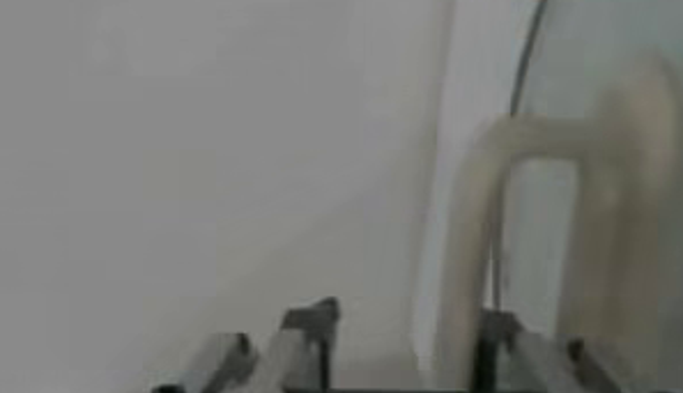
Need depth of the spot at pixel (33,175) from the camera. 0.450 meters.
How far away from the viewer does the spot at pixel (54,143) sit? 0.443 meters.
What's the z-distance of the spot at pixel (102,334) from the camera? 0.499 meters.
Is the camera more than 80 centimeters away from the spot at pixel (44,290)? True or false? False.
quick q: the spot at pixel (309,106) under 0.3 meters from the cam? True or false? False.
